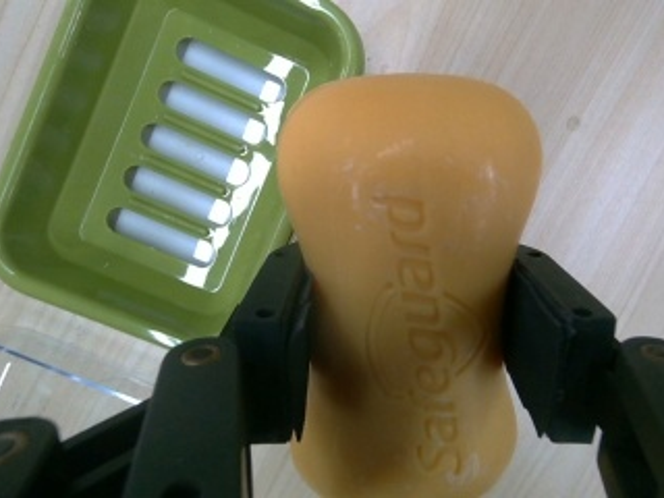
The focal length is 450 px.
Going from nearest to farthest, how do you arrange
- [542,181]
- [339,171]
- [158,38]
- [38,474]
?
[38,474]
[339,171]
[158,38]
[542,181]

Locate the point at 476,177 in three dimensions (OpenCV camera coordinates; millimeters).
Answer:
(23, -12, 72)

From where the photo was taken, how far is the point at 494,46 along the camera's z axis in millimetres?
184

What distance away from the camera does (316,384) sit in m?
0.088

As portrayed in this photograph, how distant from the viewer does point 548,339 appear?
0.235ft

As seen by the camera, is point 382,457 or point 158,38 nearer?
point 382,457

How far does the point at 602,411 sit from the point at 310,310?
5.2 cm

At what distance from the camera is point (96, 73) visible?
15.9 cm

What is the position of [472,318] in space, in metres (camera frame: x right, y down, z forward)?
(0.025, 0.012, 0.078)

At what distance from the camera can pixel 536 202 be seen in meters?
0.192

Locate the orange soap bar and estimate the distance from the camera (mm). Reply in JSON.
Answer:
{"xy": [409, 281], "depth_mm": 75}

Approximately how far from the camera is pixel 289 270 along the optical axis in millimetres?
88

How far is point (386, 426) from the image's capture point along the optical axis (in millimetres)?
81

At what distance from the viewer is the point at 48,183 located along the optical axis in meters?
0.161

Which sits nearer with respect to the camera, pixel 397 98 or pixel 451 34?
pixel 397 98

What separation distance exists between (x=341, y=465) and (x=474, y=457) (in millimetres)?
25

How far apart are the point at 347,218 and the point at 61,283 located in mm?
127

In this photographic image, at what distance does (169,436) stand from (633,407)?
6.2cm
